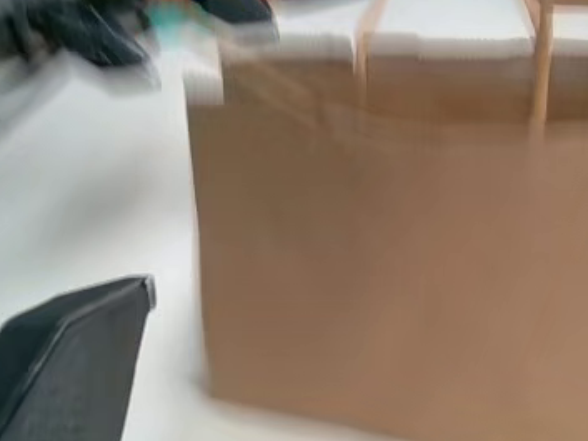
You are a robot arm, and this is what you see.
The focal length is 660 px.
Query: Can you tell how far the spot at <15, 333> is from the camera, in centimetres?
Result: Looks like 7.6 centimetres.
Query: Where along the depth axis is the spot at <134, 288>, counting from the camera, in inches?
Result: Its depth is about 3.9 inches.
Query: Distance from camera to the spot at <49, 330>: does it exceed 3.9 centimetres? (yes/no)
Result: yes
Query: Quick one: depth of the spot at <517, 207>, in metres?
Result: It's roughly 0.210 metres from the lens.
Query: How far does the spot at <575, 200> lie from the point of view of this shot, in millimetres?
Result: Its depth is about 203 millimetres.
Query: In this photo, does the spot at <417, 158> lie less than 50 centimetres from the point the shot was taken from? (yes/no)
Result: yes
